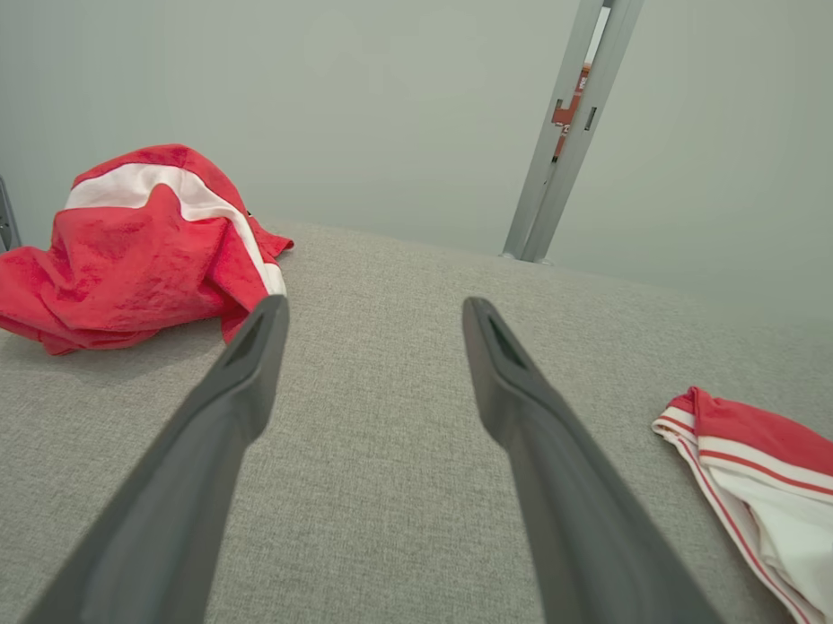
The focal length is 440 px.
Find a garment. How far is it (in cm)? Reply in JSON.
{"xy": [160, 259], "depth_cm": 24.7}
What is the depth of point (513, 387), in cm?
7.9
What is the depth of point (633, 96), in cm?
63.7
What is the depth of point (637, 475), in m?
0.233
